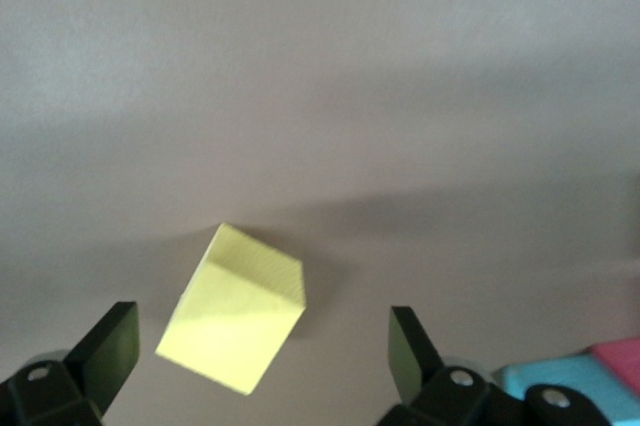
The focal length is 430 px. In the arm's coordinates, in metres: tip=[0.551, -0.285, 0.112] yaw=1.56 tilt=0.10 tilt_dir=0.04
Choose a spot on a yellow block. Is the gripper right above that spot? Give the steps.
Yellow block: at (240, 305)
Going straight down, the gripper lands at: (275, 229)
Gap right in the image ~ -0.017 m
Gap up in the image ~ -0.023 m
Image right, in the arm's axes = (cos(yaw), sin(yaw)) = (cos(1.56), sin(1.56)) = (0.011, 1.000)
Image up, in the arm's axes = (-sin(yaw), cos(yaw)) = (-1.000, 0.011)
Move = gap right * image right + gap up * image up = -0.017 * (0.011, 1.000) + (-0.023) * (-1.000, 0.011) = (0.023, -0.017) m
New position = tip + move = (0.551, -0.285) + (0.023, -0.017) = (0.574, -0.302) m
Length of the move = sqrt(0.023**2 + (-0.017)**2) = 0.029 m
Lined up (within 0.02 m)? 0.029 >= 0.02, so no
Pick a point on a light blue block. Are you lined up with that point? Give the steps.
Light blue block: at (580, 373)
Going straight down, the gripper lands at: (275, 229)
Gap right in the image ~ 0.204 m
Gap up in the image ~ -0.103 m
Image right, in the arm's axes = (cos(yaw), sin(yaw)) = (cos(1.56), sin(1.56)) = (0.011, 1.000)
Image up, in the arm's axes = (-sin(yaw), cos(yaw)) = (-1.000, 0.011)
Move = gap right * image right + gap up * image up = 0.204 * (0.011, 1.000) + (-0.103) * (-1.000, 0.011) = (0.105, 0.203) m
New position = tip + move = (0.551, -0.285) + (0.105, 0.203) = (0.656, -0.082) m
Length of the move = sqrt(0.105**2 + 0.203**2) = 0.229 m
Lined up (within 0.02 m)? 0.229 >= 0.02, so no
